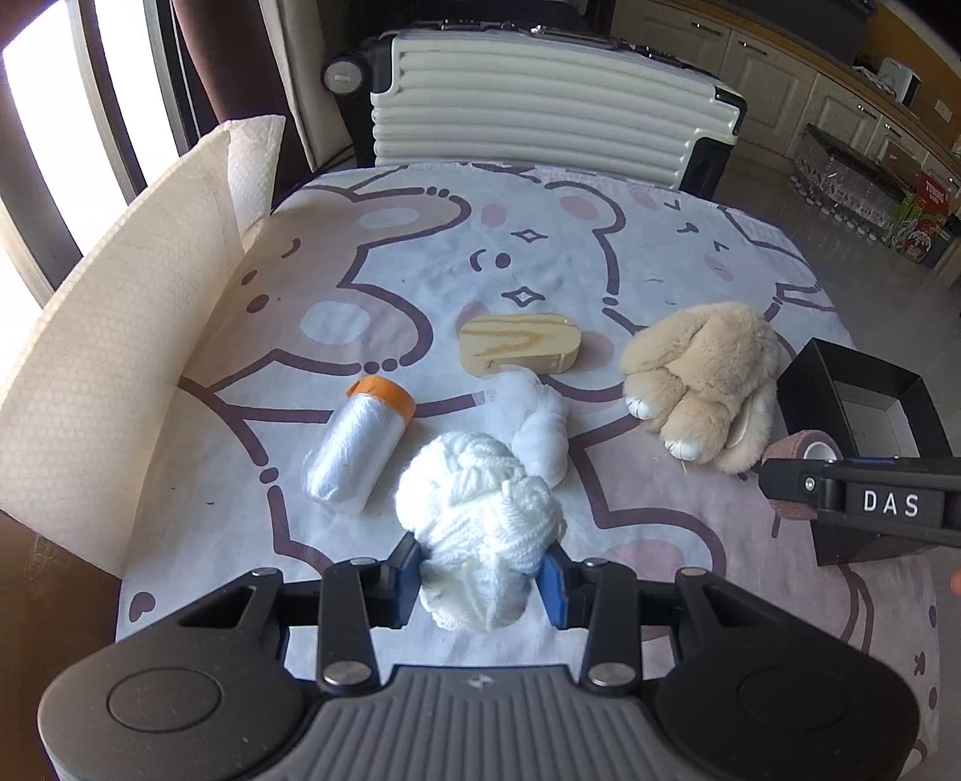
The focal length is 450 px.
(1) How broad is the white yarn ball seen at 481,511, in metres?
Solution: I'd estimate 0.045 metres.
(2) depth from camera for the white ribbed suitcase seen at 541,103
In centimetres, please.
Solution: 43.1 centimetres from the camera.
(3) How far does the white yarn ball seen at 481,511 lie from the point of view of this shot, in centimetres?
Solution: 13.3 centimetres from the camera.
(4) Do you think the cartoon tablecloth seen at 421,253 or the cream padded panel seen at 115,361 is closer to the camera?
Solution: The cream padded panel sits closer.
